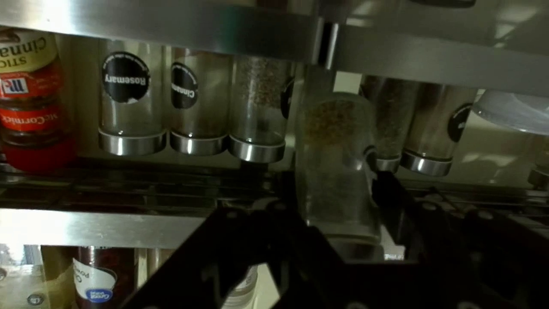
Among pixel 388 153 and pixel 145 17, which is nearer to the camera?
pixel 145 17

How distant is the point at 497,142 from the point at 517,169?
1.69 inches

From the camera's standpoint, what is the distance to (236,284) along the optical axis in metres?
0.12

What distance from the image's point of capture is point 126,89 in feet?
0.64

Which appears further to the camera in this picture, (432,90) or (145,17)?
(432,90)

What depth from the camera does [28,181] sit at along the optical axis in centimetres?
23.1

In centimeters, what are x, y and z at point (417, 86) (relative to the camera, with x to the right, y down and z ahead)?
(9.9, -4.8, 22.1)

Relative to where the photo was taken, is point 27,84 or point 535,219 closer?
point 27,84

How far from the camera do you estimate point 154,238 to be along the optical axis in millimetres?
200

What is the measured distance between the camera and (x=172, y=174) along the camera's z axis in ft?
0.88

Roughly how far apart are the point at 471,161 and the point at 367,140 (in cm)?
20.0

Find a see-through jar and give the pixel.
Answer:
(336, 141)

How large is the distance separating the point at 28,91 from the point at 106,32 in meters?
0.08

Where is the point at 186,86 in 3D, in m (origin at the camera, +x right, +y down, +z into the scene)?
(-0.060, -0.046, 0.210)

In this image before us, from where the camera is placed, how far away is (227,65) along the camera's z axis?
22.0 cm

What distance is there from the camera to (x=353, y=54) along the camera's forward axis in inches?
6.89

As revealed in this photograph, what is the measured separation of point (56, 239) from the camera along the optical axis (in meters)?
0.19

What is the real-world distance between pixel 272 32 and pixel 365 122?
0.07 meters
